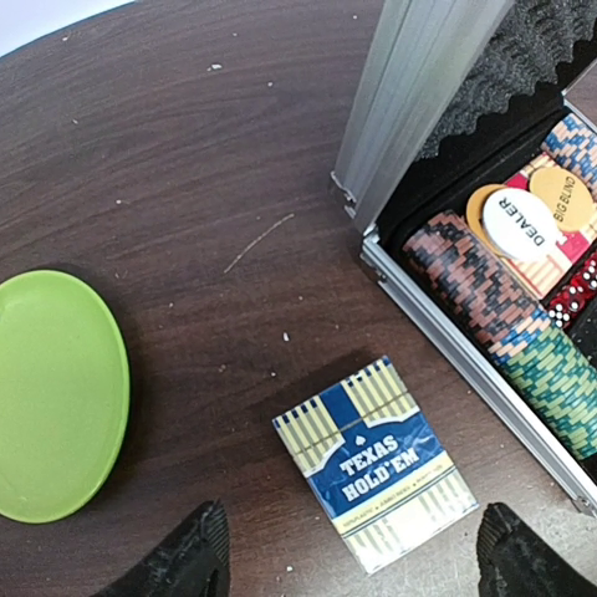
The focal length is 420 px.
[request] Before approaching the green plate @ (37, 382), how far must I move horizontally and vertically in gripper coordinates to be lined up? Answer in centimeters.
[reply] Go 19.3 cm to the left and 3.8 cm down.
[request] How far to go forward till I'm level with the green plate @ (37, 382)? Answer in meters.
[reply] Estimated 0.105 m.
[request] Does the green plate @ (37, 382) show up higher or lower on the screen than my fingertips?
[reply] The green plate @ (37, 382) is higher in the image.
